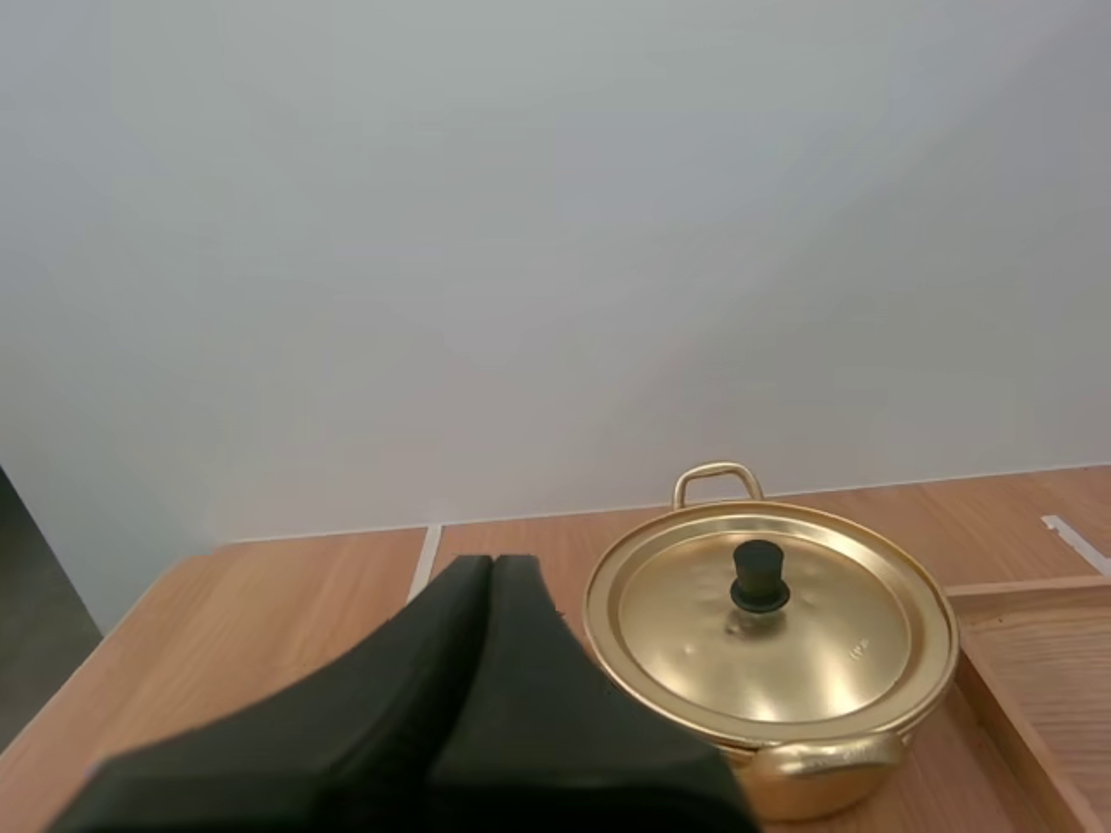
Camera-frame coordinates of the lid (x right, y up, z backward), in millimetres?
[90, -95, -304]
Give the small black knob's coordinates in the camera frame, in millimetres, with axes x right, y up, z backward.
[88, -81, -311]
